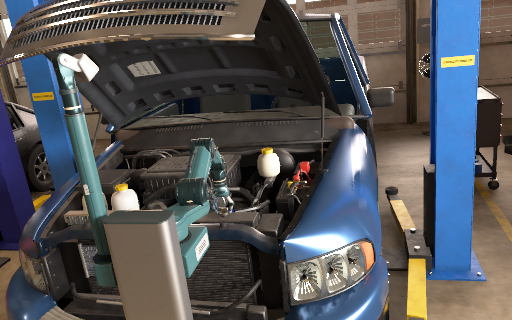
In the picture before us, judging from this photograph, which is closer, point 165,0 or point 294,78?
point 165,0

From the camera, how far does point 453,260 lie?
3.168m

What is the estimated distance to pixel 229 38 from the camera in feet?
5.166

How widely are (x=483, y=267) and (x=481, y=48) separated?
4.528m

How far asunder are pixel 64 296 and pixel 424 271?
2249mm

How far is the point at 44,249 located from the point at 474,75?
103.20 inches

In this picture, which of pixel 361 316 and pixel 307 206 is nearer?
pixel 361 316

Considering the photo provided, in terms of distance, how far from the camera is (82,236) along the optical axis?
2.044 meters

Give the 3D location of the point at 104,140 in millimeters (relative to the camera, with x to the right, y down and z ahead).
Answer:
(-2907, -374, 8537)

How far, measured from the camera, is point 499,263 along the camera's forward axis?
10.640 ft

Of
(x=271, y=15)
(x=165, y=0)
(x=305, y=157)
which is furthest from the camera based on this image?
(x=305, y=157)

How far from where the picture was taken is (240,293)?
6.611ft

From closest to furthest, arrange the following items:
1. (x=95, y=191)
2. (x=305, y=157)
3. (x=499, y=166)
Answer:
(x=95, y=191)
(x=305, y=157)
(x=499, y=166)

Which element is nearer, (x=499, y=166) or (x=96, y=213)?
(x=96, y=213)

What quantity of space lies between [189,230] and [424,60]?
564.0 cm

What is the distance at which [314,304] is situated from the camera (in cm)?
188.6

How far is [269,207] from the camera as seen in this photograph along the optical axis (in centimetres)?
305.1

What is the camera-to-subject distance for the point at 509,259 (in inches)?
129.01

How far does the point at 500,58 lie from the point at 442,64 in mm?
4661

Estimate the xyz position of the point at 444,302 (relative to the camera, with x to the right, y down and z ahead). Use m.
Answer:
(1.228, 0.929, 2.899)

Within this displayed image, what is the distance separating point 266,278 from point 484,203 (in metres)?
3.034

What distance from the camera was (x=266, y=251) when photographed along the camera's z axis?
1.862 metres

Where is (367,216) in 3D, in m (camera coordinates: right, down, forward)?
(0.524, 0.266, 2.091)
